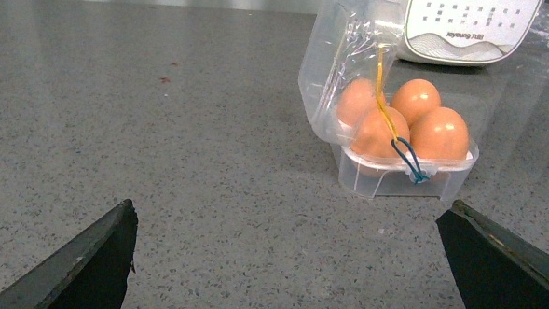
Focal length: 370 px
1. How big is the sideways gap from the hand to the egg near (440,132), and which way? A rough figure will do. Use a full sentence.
The lateral shift required before the jaws line up with the egg near (440,132) is 118 millimeters to the right.
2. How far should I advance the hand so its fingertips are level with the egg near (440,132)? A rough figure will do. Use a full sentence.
The gripper's remaining advance to be level with the egg near (440,132) is 142 millimeters.
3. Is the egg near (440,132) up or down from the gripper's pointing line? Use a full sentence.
To aim directly at the egg near (440,132), the end effector must shift, in its own frame, down.
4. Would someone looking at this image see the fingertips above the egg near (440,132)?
No.
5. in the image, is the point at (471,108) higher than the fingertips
Yes.
